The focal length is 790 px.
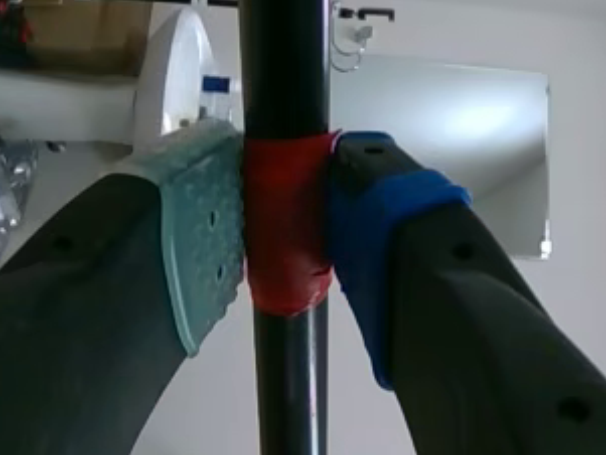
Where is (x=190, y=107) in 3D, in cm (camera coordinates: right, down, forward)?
(-32.2, -34.8, 227.9)

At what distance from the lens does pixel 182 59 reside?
211.4 cm

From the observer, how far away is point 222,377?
7.943 feet

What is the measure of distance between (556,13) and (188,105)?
48.49 inches

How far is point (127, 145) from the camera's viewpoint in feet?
7.962

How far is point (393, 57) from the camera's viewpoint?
2.521m

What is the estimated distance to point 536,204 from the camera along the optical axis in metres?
2.452

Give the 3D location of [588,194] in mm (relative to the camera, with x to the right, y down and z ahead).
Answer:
(901, -103, 2428)

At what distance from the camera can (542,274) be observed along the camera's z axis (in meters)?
2.402

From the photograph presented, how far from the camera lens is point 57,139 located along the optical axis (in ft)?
7.385

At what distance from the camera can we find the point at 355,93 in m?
2.530

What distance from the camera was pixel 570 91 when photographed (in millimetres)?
2476

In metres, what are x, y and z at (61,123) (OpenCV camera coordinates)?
(-0.665, -0.290, 2.211)
